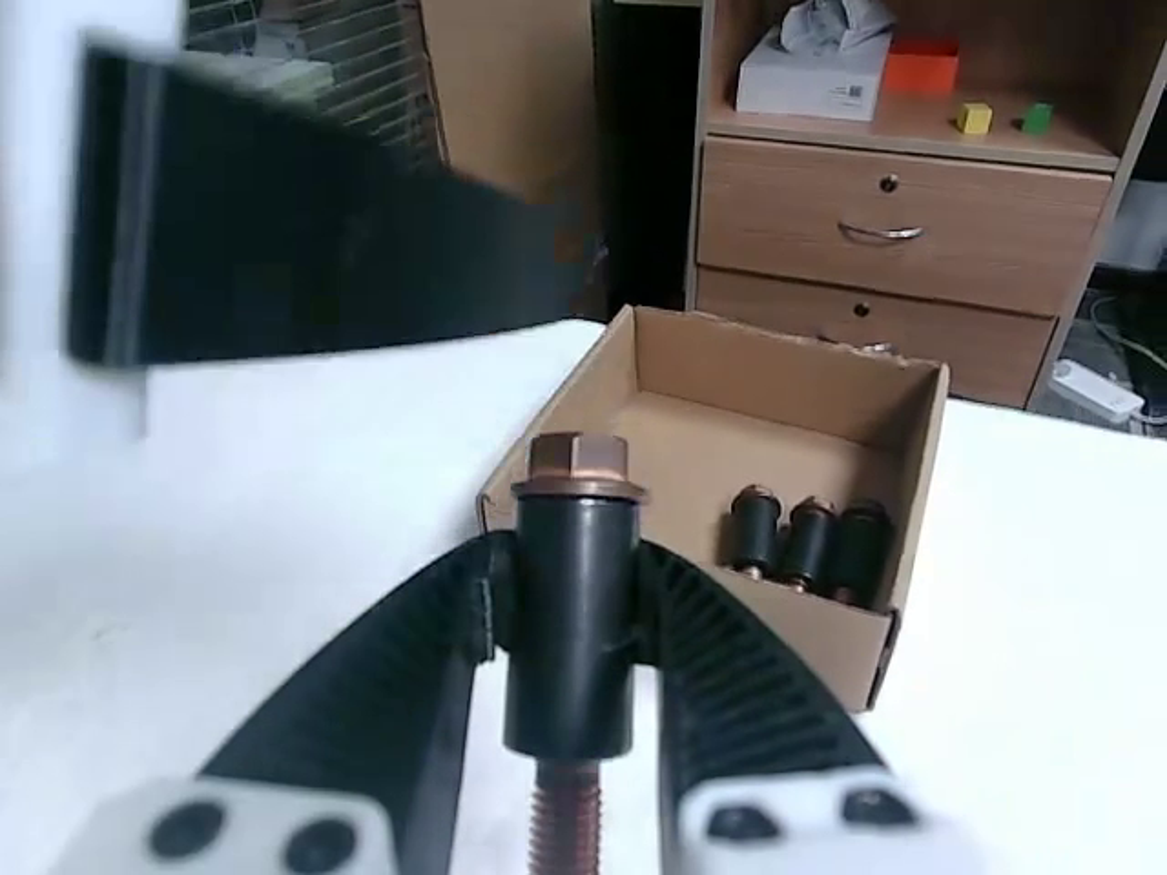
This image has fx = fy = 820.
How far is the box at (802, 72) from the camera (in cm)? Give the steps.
Physical span ~ 18.1 cm
Opposite edges: (741, 68), (879, 78)
Apparent span = sqrt((879 - 741)**2 + (78 - 68)**2) = 138 px
Depth = focal length * physical span / apparent span = 820 * 18.1 / 138 = 107.6 cm
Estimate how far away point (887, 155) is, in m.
1.040
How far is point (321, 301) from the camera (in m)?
0.125
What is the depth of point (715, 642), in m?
0.106
